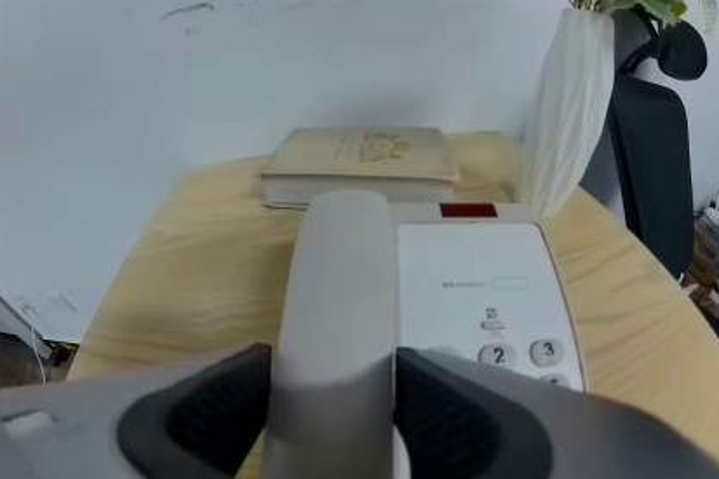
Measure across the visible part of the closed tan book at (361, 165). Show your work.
True size: about 22.3 cm
Endpoints: (259, 171), (454, 161)
Size in pixels = sqrt((454 - 259)^2 + (171 - 161)^2) = 195 px
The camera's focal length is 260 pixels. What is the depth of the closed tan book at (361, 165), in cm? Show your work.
Distance from the camera = focal length * true size / size in pixels = 260 * 22.3 / 195 = 29.7 cm
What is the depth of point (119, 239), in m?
0.53
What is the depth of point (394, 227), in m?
0.17
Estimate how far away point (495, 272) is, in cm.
14.0
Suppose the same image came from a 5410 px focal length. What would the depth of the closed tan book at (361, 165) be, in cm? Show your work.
Distance from the camera = focal length * true size / size in pixels = 5410 * 22.3 / 195 = 618.7 cm
